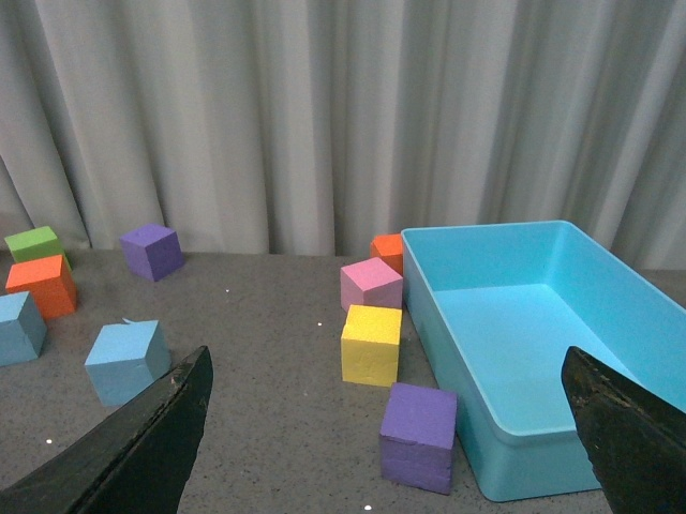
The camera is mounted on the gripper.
Operator: How much space is there between your fingertips and the turquoise bin seen at (472,449)?
A. 0.55 m
B. 0.17 m
C. 0.30 m
D. 0.09 m
Robot: C.
Operator: How far in the gripper's pointing direction does the yellow cube seen at (364,327) lie beyond the fingertips?
A. 0.27 m
B. 0.46 m
Robot: A.
Operator: offset fingertips→the purple cube seen at (419,433), gripper frame, all three axes
A. left by 0.05 m, up by 0.21 m and forward by 0.14 m
B. left by 0.05 m, down by 0.21 m and forward by 0.14 m
C. right by 0.05 m, up by 0.21 m and forward by 0.14 m
D. right by 0.05 m, down by 0.21 m and forward by 0.14 m
Robot: D.
Operator: whats the distance to the pink cube seen at (370,284) from the gripper fingers
A. 0.41 m
B. 0.06 m
C. 0.22 m
D. 0.12 m
Robot: A.
